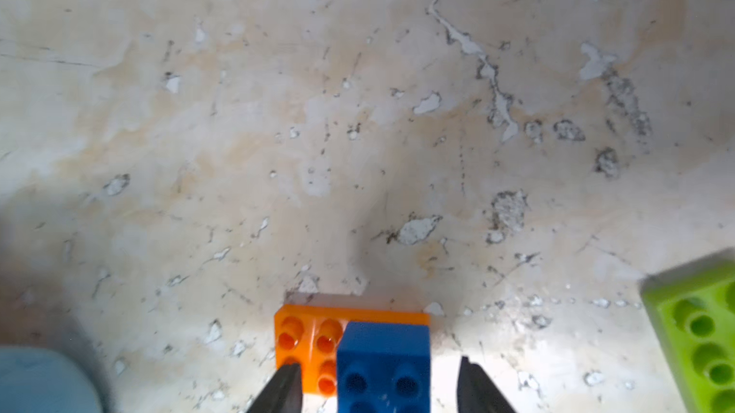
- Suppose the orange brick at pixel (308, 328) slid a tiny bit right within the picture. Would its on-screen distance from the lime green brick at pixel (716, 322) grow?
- No.
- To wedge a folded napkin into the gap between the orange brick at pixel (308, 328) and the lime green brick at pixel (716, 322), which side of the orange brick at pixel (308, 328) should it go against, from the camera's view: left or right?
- Right.
